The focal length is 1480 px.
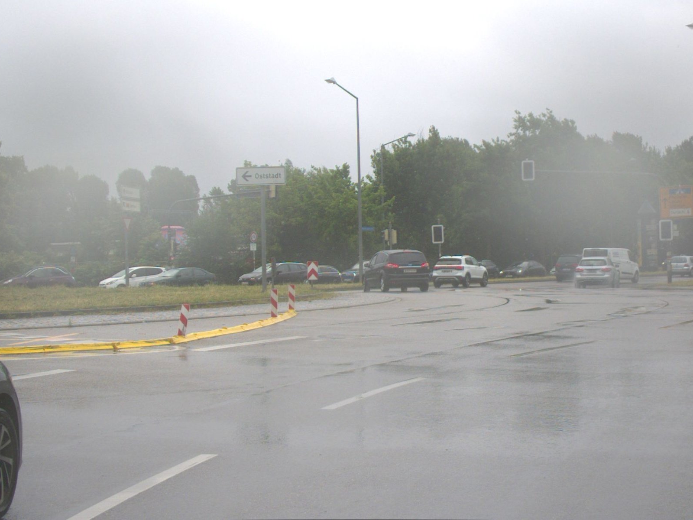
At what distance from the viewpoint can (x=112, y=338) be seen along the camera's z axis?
21.9 metres

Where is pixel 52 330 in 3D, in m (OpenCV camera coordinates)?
(-4.83, 1.15, 24.36)

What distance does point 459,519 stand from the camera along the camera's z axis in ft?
26.6

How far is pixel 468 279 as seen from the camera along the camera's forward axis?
71.7m

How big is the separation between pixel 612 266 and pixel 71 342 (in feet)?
155

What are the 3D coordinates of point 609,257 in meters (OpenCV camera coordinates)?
(11.84, -0.11, 66.69)

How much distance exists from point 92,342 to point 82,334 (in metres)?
1.64

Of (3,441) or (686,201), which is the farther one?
(686,201)

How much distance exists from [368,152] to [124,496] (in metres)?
28.2

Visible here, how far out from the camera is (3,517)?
26.2 ft

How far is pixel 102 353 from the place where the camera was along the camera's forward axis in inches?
786

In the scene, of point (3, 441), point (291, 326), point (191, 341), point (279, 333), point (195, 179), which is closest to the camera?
point (3, 441)

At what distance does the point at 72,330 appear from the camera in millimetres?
24572

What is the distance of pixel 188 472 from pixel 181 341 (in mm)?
11272

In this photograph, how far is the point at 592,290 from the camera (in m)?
66.5

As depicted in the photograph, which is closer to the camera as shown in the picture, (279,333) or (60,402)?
(60,402)

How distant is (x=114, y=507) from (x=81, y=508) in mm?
215

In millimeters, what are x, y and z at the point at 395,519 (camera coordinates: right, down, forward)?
(270, 1428, 8234)

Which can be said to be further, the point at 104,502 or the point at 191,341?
the point at 191,341

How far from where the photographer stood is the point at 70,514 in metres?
8.38

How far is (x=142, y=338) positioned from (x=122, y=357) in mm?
3519

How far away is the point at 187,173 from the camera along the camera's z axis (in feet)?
121

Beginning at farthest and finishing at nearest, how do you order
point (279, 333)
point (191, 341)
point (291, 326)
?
point (291, 326), point (279, 333), point (191, 341)
